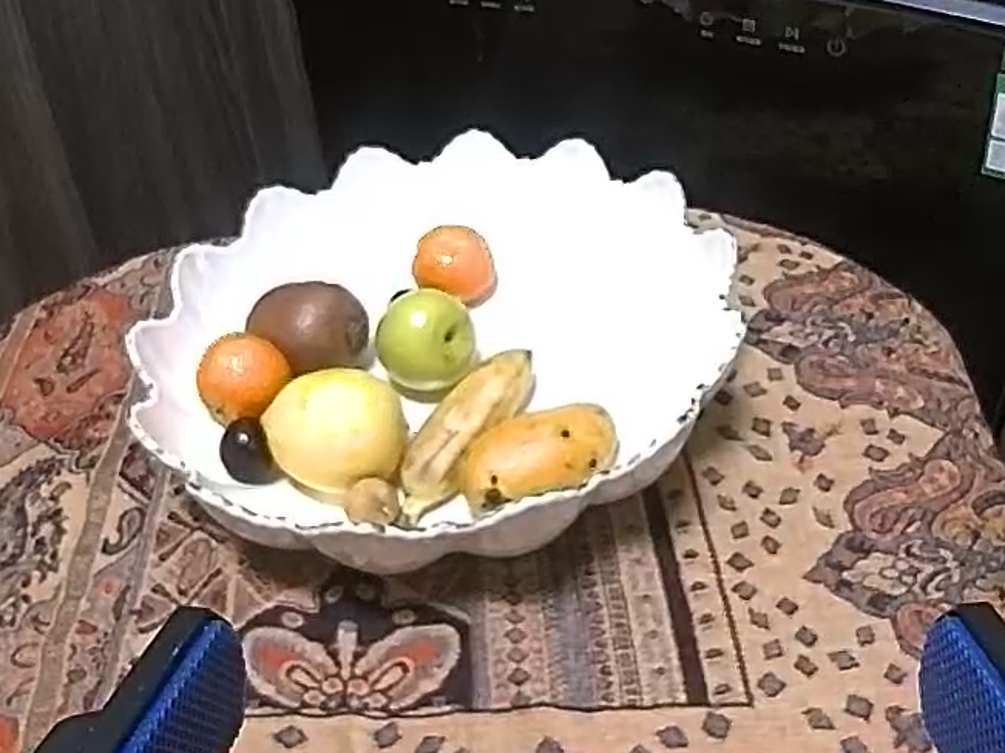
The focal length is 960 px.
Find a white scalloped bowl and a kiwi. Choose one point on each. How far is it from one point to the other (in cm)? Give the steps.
White scalloped bowl: pixel (622, 300), depth ≈ 48.5 cm
Kiwi: pixel (314, 321), depth ≈ 44.5 cm
Gap in the image plane ≈ 14.9 cm
Depth gap = 48.5 - 44.5 = 4.0 cm
Straight-line distance = sqrt(gap in the image plane^2 + depth gap^2) = sqrt(14.9^2 + 4.0^2) = 15.4 cm
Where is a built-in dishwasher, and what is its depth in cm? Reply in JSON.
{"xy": [854, 50], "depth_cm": 52.7}
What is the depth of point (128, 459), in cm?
44.4
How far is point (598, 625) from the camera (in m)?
0.366
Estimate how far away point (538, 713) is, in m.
0.334
